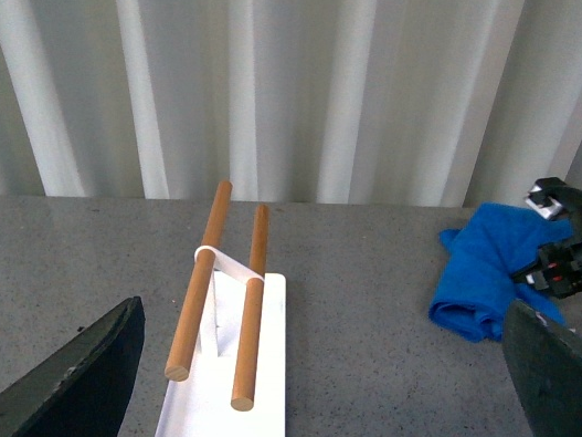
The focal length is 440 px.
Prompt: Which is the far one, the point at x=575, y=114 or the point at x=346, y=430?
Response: the point at x=575, y=114

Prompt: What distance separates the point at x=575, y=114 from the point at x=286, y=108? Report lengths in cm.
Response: 40.9 cm

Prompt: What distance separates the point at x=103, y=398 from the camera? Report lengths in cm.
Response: 8.0 cm

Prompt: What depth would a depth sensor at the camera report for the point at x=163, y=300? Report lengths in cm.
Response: 50.0 cm

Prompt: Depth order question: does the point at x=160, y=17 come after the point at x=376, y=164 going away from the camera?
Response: no

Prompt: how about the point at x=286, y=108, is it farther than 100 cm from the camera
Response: no

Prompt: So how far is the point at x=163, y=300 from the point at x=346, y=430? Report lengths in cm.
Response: 24.7 cm

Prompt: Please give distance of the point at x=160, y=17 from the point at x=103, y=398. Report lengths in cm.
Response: 56.3 cm

